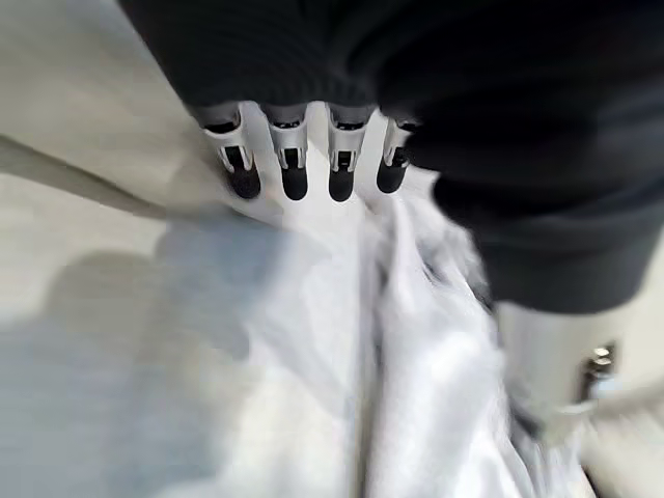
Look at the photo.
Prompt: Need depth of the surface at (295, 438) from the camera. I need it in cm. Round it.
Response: ~16 centimeters.

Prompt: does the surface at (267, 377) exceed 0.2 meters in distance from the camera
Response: No.

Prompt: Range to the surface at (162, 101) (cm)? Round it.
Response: ~13 centimeters.

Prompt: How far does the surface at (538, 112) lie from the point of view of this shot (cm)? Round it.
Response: ~5 centimeters.

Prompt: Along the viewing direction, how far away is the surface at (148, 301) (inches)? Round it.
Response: ~5 inches.

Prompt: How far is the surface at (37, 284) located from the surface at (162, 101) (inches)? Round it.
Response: ~3 inches.

